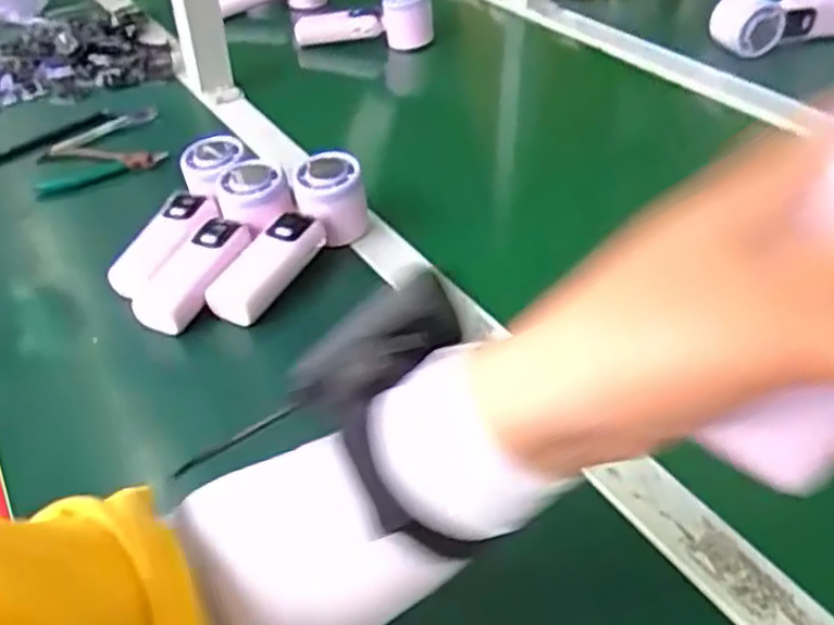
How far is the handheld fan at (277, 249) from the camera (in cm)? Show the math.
Edge pixels: (357, 160), (235, 326)
True size ≈ 16.0 cm
Size in pixels = √((357 - 235)² + (326 - 160)²) = 206 px
Focal length ≈ 780 px
Distance = focal length · true size / size in pixels = 780 · 16.0 / 206 = 60.6 cm
